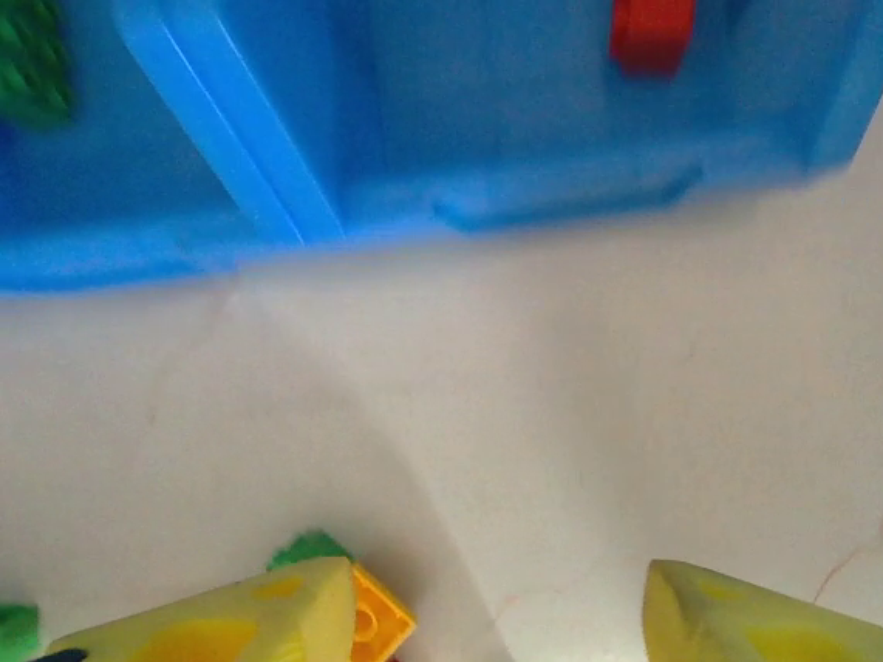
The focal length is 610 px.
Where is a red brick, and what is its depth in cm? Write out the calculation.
Position in the image: (650, 31)
Edges: (610, 38), (692, 38)
Size in the image = 692 − 610 = 82 px
Physical size ≈ 2.7 cm
Distance = focal length × physical size ÷ size in the image = 610 × 2.7 ÷ 82 = 20.1 cm
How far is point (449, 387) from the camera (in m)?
0.232
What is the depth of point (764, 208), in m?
0.214
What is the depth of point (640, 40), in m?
0.189
